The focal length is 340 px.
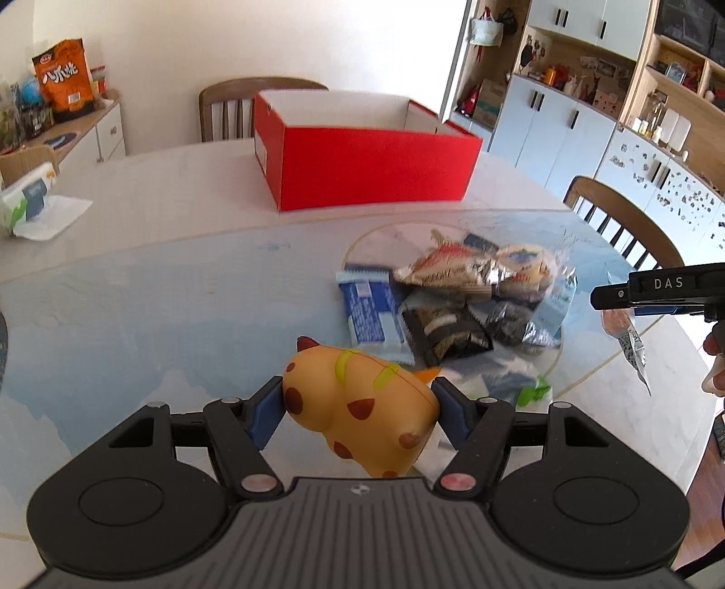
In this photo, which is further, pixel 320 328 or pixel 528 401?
pixel 320 328

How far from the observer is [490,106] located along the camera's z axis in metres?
2.414

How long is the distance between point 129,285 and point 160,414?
25.8 centimetres

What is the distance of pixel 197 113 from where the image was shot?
97.2cm

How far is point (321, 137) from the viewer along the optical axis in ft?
1.115

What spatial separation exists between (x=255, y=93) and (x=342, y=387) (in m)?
1.196

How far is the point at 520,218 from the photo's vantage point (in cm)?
50.8

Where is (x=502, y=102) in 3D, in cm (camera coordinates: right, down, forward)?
(118.5, -165.3, 227.5)

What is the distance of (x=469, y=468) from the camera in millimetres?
64

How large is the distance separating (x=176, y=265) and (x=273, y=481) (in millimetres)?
305

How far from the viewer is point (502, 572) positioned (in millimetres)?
35

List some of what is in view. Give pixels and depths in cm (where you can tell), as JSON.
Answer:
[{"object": "pouch", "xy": [632, 345], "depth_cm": 21.1}, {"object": "open red box", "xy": [372, 168], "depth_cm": 39.5}, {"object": "tissue pack", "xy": [27, 200]}, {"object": "blue bar", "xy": [369, 313], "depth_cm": 28.0}]

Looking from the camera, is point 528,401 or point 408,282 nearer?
point 528,401

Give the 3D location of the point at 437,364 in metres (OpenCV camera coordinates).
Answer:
(0.061, 0.049, 0.254)

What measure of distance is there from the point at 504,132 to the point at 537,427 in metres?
2.926

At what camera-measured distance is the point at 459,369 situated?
253mm

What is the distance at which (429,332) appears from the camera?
262 millimetres

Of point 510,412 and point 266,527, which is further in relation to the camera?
point 510,412
